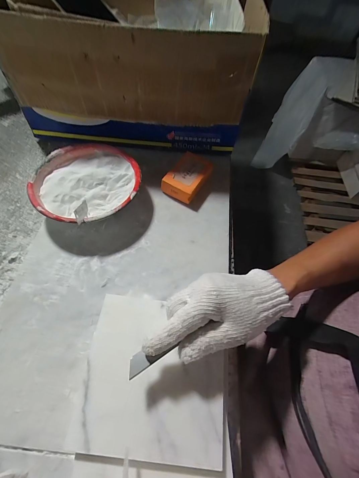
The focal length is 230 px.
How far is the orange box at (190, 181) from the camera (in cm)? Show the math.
Edges: (201, 156), (171, 197)
Actual size ≈ 9.4 cm
Apparent size = √((201 − 171)² + (197 − 156)²) = 51 px
Distance = focal length × actual size / apparent size = 230 × 9.4 / 51 = 42.4 cm
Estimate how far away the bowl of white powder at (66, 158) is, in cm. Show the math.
Edges: (27, 196), (140, 169)
Actual size ≈ 19.5 cm
Apparent size = √((140 − 27)² + (196 − 169)²) = 116 px
Distance = focal length × actual size / apparent size = 230 × 19.5 / 116 = 38.7 cm
